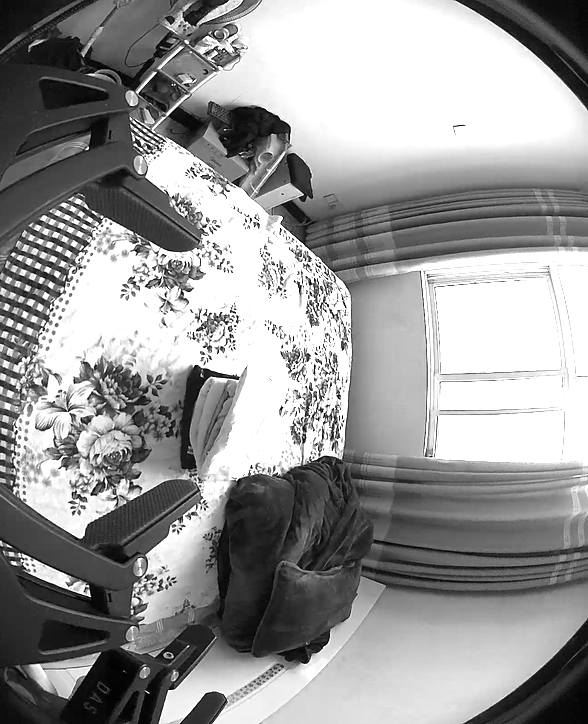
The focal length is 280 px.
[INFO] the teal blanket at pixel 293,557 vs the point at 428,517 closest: teal blanket at pixel 293,557
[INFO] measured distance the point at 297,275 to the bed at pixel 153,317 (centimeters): 88
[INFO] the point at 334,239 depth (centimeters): 229
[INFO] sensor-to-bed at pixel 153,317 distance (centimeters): 75
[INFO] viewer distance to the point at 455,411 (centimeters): 165
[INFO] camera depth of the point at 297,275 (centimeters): 142
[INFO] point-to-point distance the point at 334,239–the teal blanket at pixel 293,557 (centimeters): 237
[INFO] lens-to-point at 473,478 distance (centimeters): 128
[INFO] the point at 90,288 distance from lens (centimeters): 58
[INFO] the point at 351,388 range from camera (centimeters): 203
